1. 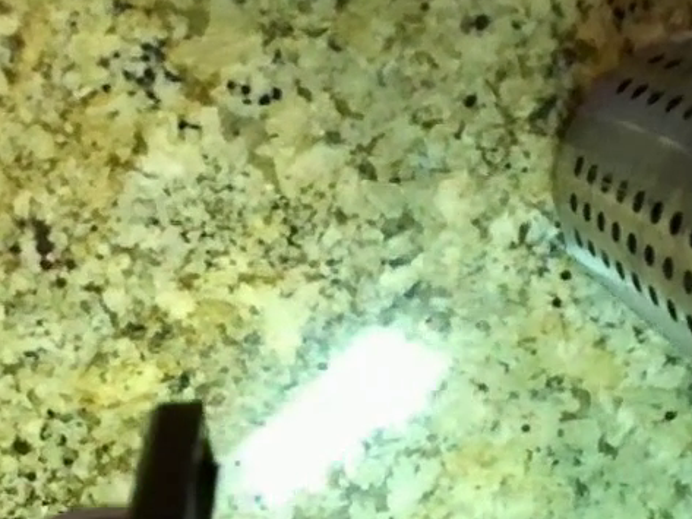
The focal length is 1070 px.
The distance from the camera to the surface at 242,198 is 18 in.
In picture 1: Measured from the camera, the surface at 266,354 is 19 in away.
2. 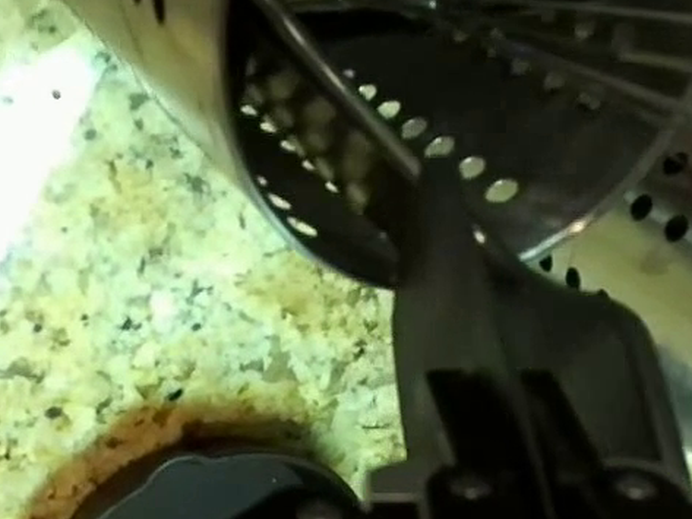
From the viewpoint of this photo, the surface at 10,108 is 14 in away.
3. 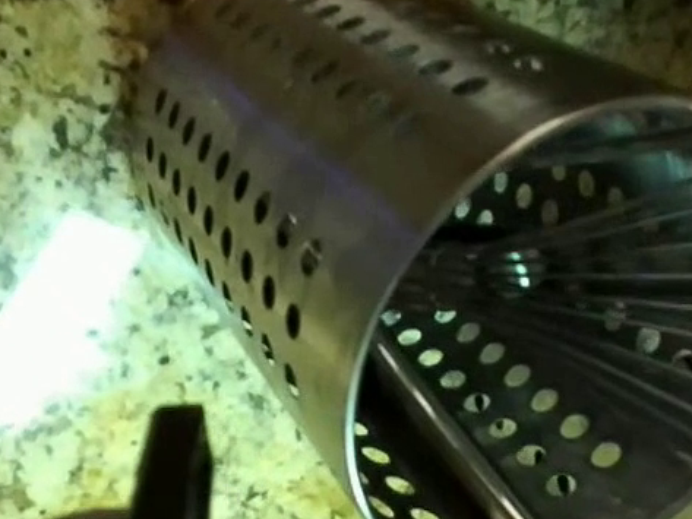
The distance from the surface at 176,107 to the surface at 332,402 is 5 in.
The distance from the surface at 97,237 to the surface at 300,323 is 6 in.
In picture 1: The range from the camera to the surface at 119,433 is 19 in.
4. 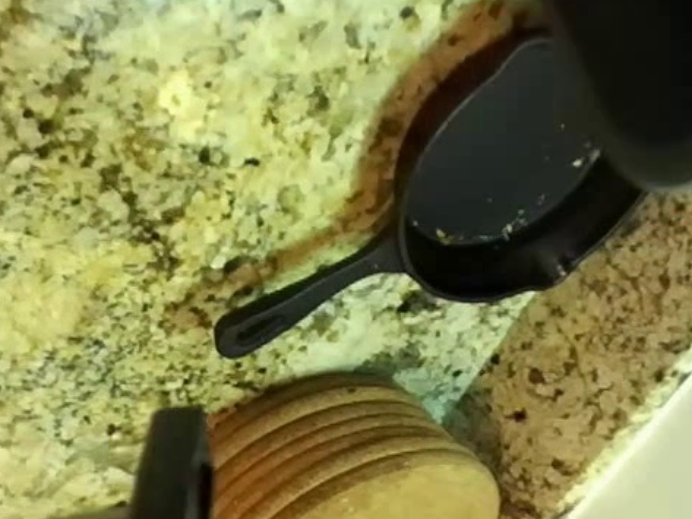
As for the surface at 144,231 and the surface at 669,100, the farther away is the surface at 144,231.
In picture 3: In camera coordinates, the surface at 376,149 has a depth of 9 in.
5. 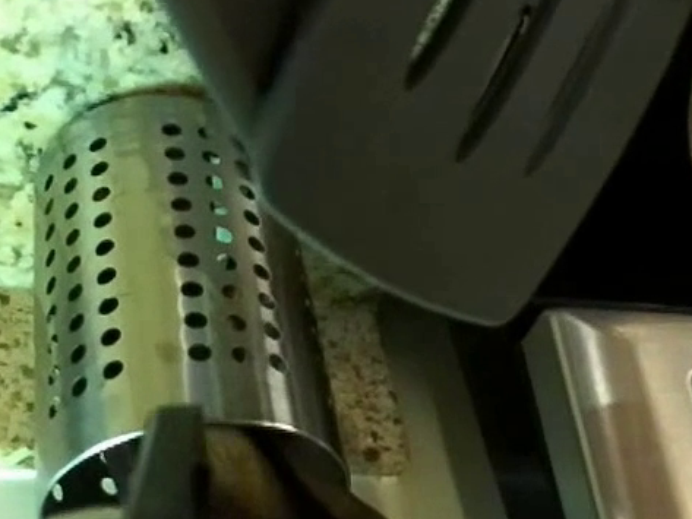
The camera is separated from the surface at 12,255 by 21 in.
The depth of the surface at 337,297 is 24 in.
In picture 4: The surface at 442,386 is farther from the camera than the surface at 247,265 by 6 in.
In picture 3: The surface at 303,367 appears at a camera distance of 9 in.
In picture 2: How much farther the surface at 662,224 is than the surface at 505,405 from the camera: 6 in.
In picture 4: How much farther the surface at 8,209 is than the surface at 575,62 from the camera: 11 in.
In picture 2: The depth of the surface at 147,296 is 16 in.
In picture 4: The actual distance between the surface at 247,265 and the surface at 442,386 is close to 8 in.
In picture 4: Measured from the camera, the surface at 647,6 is 6 in away.
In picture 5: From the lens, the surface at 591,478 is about 16 in away.
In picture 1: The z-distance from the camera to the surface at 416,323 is 19 in.
